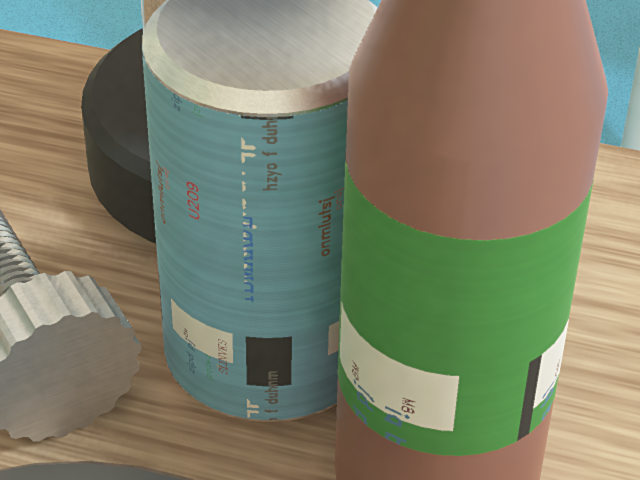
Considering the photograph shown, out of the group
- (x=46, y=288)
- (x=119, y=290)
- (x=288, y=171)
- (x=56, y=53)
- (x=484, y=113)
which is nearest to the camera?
(x=484, y=113)

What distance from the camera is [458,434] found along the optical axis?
1.270ft

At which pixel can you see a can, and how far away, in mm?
[251, 196], 390 mm

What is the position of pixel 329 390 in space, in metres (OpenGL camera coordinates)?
(0.003, -0.045, -0.447)

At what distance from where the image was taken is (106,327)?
429 mm

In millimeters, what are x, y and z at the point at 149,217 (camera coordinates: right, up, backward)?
(-56, 7, -500)

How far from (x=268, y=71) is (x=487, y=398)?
99 mm

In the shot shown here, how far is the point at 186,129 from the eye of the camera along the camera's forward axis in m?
0.384

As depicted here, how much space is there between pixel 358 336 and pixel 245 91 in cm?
6.8

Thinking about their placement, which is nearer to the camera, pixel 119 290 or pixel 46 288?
pixel 46 288

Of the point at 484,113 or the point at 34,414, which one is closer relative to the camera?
the point at 484,113

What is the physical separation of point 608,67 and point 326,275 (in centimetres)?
187.0

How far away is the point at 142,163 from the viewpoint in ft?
1.610

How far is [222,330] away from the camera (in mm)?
426

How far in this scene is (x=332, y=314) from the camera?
42.6 centimetres

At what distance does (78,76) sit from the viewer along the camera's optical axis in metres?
0.584

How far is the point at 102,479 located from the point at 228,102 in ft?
0.372

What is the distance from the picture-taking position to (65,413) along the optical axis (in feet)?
1.449
